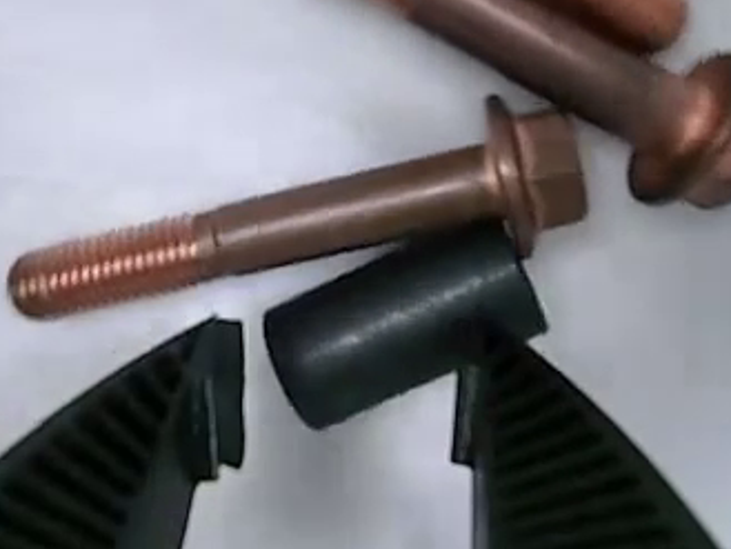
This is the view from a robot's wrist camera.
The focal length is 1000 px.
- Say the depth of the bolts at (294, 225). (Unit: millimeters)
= 143
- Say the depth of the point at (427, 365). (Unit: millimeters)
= 145
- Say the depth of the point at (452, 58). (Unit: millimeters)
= 140
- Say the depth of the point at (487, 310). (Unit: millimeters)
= 142
